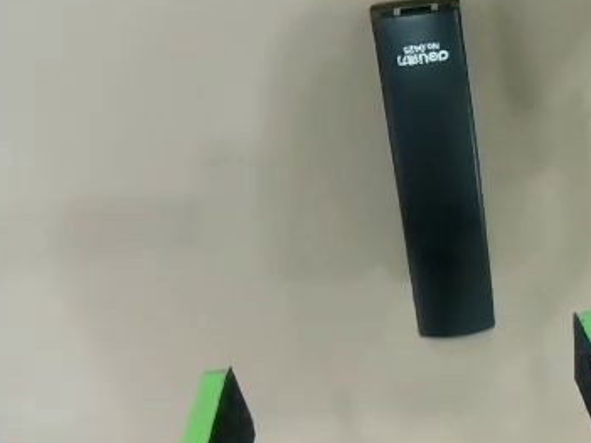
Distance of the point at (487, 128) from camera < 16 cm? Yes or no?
no
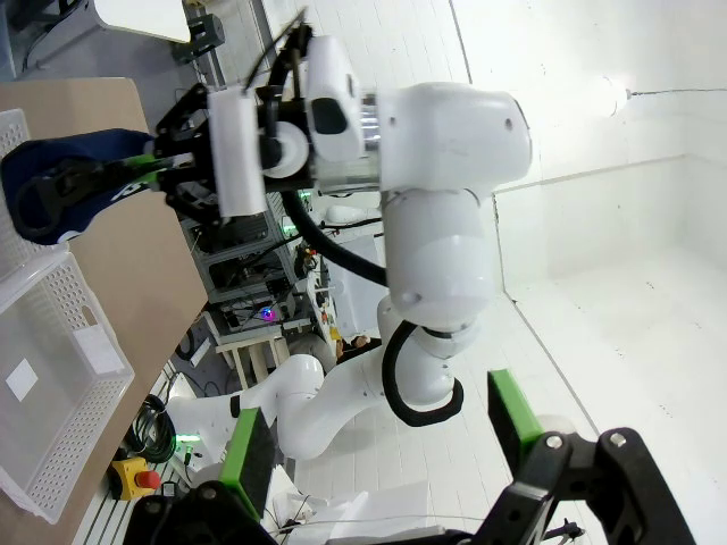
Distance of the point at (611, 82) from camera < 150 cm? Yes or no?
no
